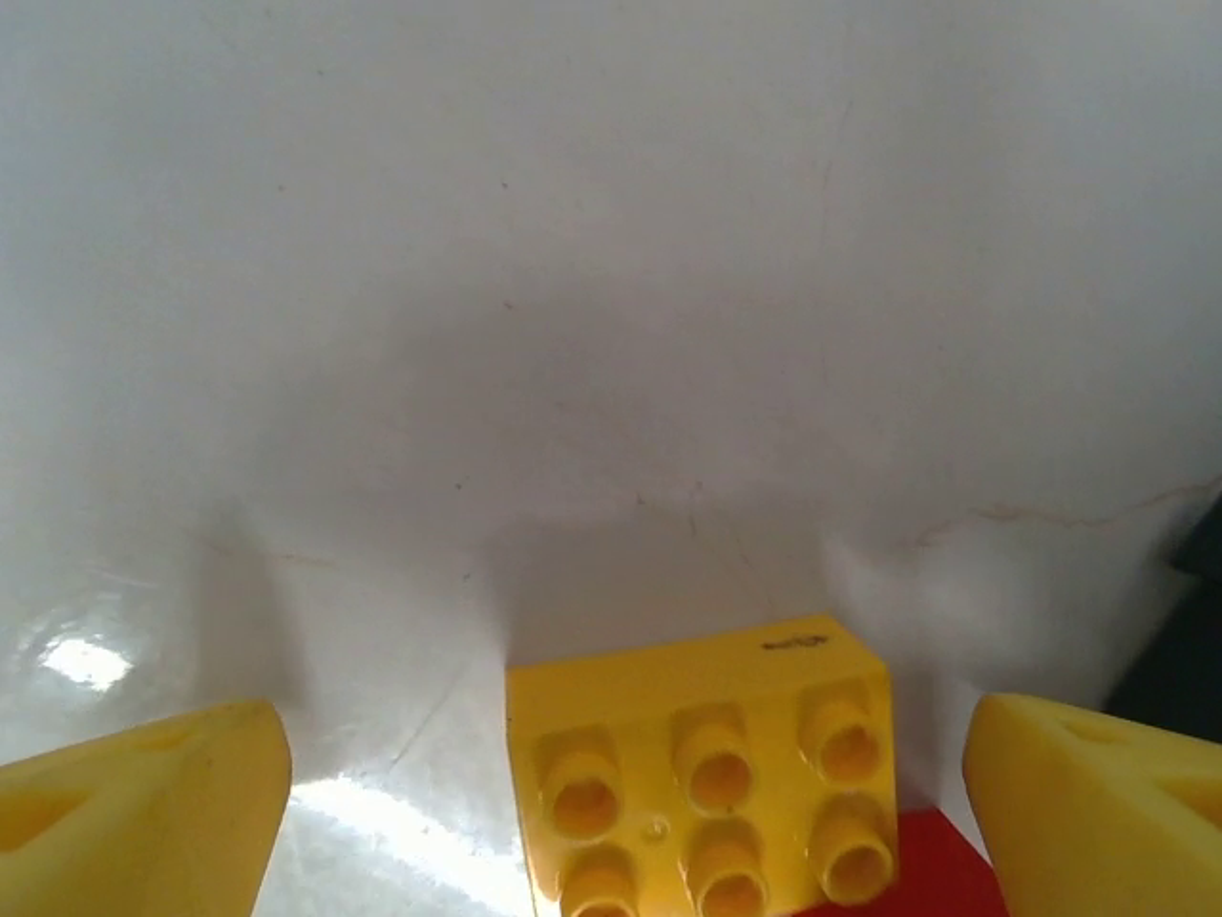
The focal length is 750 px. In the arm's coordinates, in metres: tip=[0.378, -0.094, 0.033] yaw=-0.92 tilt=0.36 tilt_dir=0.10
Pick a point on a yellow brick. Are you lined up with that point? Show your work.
Yellow brick: pixel (711, 778)
Where the gripper would land: (624, 737)
Error right in the image ~ 0.009 m
Error up in the image ~ -0.004 m
Image right, in the arm's axes = (cos(yaw), sin(yaw)) = (cos(-0.92), sin(-0.92)) = (0.606, -0.796)
Image up, in the arm's axes = (-sin(yaw), cos(yaw)) = (0.796, 0.606)
Move = error right * image right + error up * image up = 0.009 * (0.606, -0.796) + (-0.004) * (0.796, 0.606) = (0.002, -0.010) m
New position = tip + move = (0.378, -0.094) + (0.002, -0.010) = (0.380, -0.104) m
Length of the move = sqrt(0.002**2 + (-0.010)**2) = 0.010 m
Lined up (within 0.02 m)? 0.010 < 0.02, so yes
